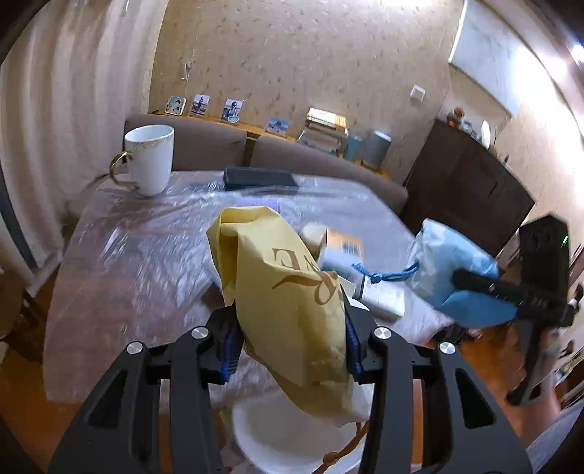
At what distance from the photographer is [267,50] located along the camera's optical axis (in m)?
1.00

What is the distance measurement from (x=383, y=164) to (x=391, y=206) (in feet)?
1.18

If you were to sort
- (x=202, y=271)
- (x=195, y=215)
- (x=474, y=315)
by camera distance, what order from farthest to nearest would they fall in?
(x=195, y=215)
(x=202, y=271)
(x=474, y=315)

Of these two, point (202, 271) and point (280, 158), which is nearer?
point (202, 271)

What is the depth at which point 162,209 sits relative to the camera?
32.5 centimetres

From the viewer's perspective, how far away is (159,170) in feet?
1.06

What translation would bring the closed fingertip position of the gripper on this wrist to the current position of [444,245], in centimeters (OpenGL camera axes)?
(13.2, 2.8, -2.7)

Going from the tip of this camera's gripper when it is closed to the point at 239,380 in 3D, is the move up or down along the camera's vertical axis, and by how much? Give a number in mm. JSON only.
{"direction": "down", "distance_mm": 104}

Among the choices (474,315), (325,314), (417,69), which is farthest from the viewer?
(417,69)

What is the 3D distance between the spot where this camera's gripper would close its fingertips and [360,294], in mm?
183

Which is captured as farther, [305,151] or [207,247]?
[305,151]

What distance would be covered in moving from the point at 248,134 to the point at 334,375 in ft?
4.50

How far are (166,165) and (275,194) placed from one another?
0.22 meters

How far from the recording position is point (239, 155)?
120.2 centimetres

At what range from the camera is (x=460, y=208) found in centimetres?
95.2

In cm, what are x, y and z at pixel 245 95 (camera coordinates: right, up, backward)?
(-28.3, 91.7, -121.5)

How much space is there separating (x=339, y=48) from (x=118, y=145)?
5.105 feet

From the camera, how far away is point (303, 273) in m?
0.08

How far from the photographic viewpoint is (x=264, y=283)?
8.1 centimetres

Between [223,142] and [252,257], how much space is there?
123.6cm

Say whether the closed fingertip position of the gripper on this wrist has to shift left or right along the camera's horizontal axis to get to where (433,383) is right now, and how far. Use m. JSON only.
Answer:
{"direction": "right", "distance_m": 0.051}

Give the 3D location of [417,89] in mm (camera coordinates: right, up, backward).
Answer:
(780, 908, -988)

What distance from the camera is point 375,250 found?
1.295 ft

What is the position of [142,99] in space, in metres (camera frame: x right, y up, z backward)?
(-1.085, 1.021, -1.153)

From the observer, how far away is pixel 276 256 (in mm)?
86

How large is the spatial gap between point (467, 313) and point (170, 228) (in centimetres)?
37.7

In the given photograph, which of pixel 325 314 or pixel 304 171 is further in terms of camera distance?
pixel 304 171
